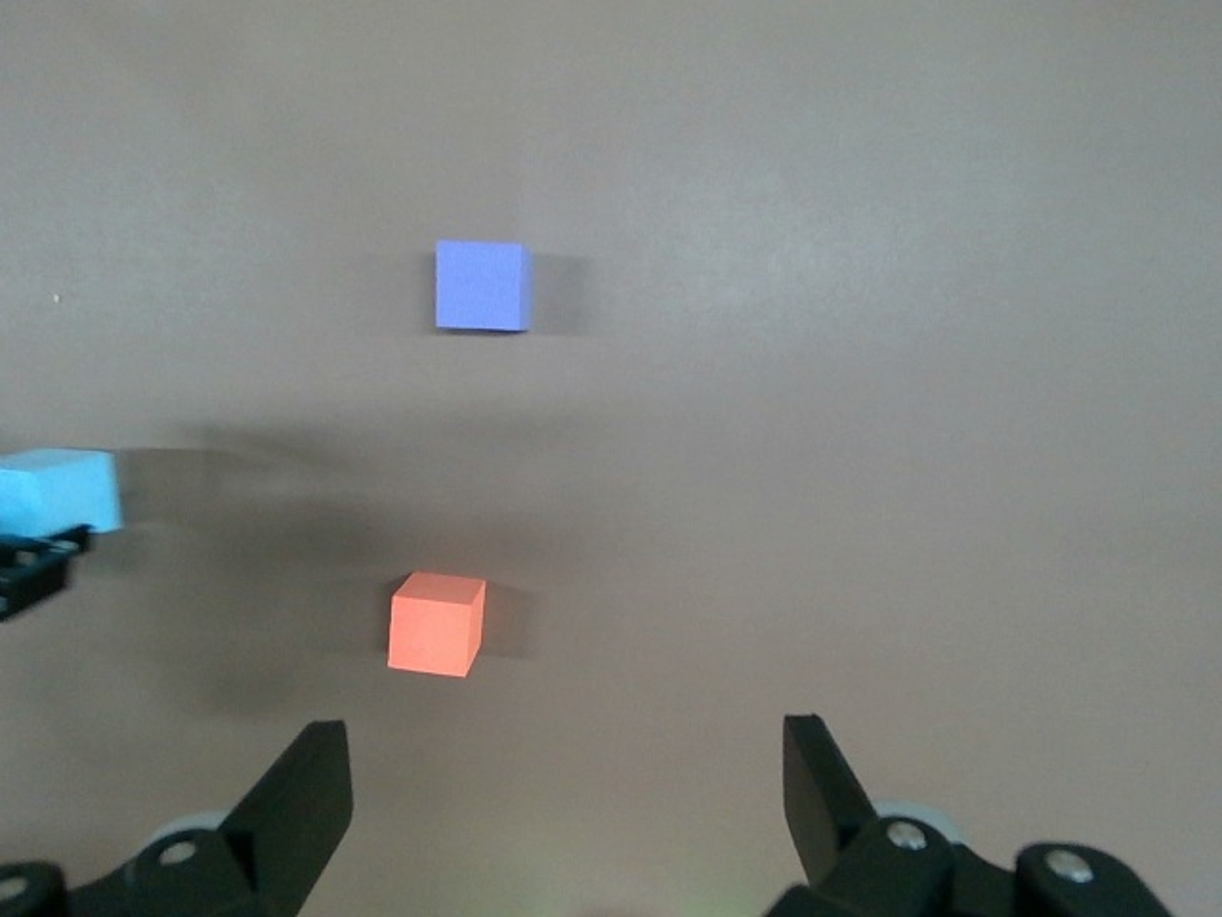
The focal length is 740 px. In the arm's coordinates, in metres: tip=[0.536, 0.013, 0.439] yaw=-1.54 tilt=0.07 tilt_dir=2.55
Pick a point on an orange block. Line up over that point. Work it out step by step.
Orange block: pixel (436, 623)
Spot straight below the gripper: (619, 441)
Error right in the image ≈ -0.139 m
Error up in the image ≈ -0.131 m
Image right, in the arm's axes = (cos(yaw), sin(yaw)) = (cos(-1.54), sin(-1.54)) = (0.031, -1.000)
Image up, in the arm's axes = (-sin(yaw), cos(yaw)) = (1.000, 0.031)
Move = error right * image right + error up * image up = -0.139 * (0.031, -1.000) + (-0.131) * (1.000, 0.031) = (-0.135, 0.135) m
Target = tip + move = (0.536, 0.013) + (-0.135, 0.135) = (0.401, 0.148) m
Distance to move = sqrt((-0.135)^2 + 0.135^2) = 0.191 m
Already lined up (within 0.02 m)? 0.191 >= 0.02, so no
